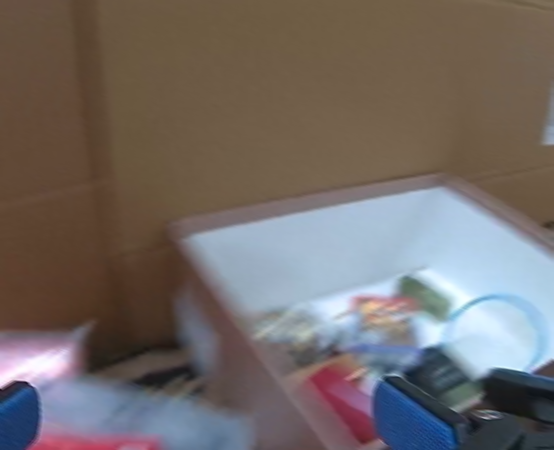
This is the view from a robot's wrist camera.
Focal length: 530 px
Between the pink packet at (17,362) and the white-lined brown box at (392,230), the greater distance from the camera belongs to the white-lined brown box.
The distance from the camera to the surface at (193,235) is 44.4 centimetres.
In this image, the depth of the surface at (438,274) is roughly 57.6 centimetres.
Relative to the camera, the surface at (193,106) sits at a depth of 40.6 centimetres.
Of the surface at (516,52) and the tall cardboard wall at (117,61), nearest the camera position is the tall cardboard wall at (117,61).
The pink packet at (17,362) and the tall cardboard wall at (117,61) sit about 24.2 centimetres from each other.
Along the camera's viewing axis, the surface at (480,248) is 51.4 centimetres out.
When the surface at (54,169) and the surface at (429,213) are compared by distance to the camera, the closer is the surface at (54,169).
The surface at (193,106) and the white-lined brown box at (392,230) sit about 25.8 centimetres from each other.
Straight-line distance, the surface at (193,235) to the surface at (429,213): 27.0 centimetres.
